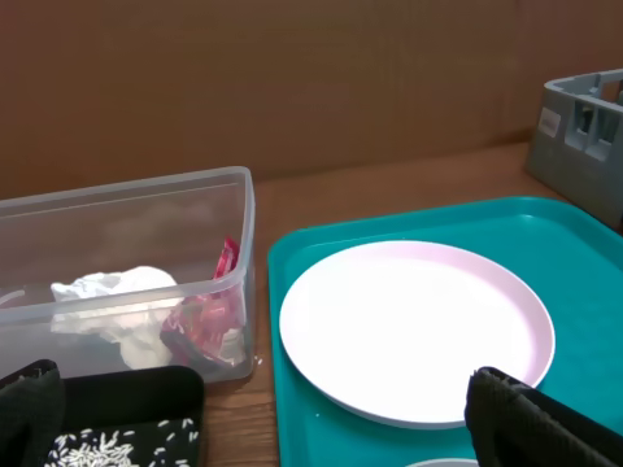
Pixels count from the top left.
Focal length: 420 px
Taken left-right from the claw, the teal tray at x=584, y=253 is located 27.7 cm to the right.
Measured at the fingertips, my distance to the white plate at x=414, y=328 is 25.0 cm.
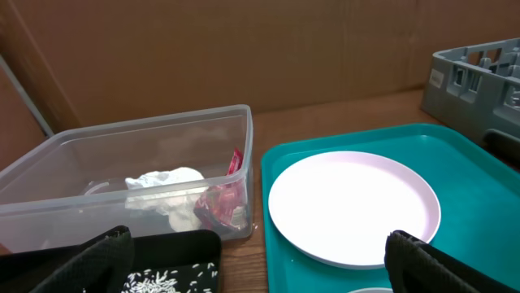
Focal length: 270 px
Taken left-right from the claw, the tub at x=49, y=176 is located 31.0 cm to the left.
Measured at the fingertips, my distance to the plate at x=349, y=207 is 24.9 cm.
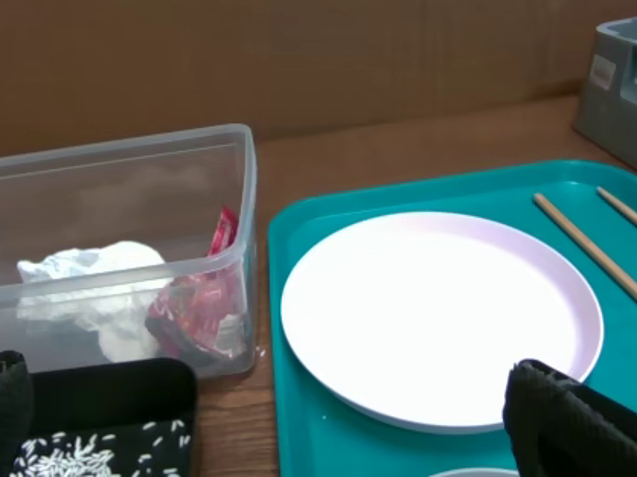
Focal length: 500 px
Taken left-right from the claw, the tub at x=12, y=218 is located 22.8 cm to the left.
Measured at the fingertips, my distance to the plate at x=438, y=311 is 25.2 cm.
